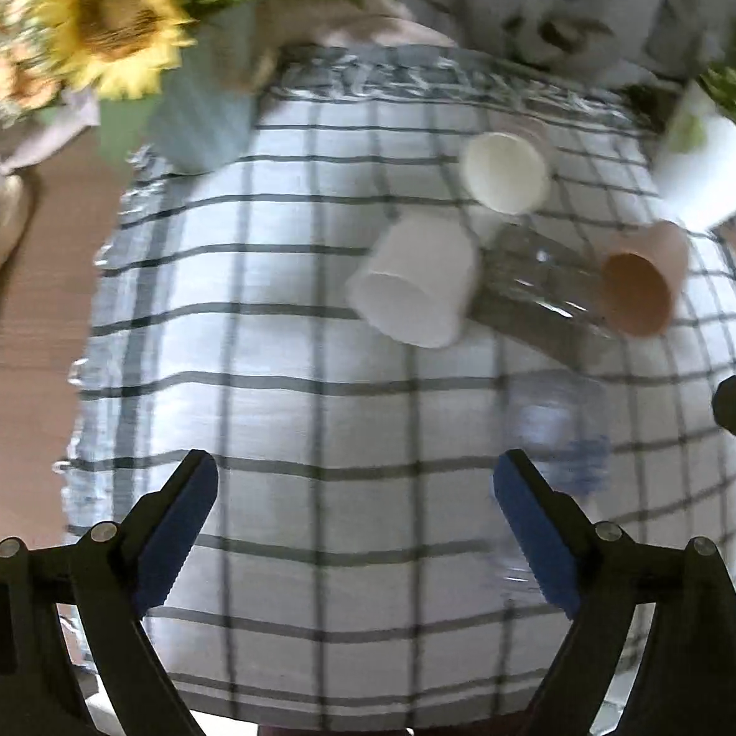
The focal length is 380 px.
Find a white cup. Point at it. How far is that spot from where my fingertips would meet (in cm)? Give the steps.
Where the fingertips would meet: at (354, 450), depth ≈ 13.1 cm
White cup: at (413, 290), depth ≈ 19.9 cm
Forward = object depth - fingertip depth = 19.9 - 13.1 = 6.8 cm
Right of the fingertips ≈ 3.1 cm
Down from the fingertips ≈ -6.6 cm
Total distance = sqrt(forward^2 + right^2 + down^2) = sqrt(6.8^2 + 3.1^2 + (-6.6)^2) = 10.0 cm
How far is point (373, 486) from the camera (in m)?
0.219
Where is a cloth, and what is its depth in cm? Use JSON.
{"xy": [336, 577], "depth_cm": 19.9}
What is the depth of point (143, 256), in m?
0.278
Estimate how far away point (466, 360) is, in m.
0.246
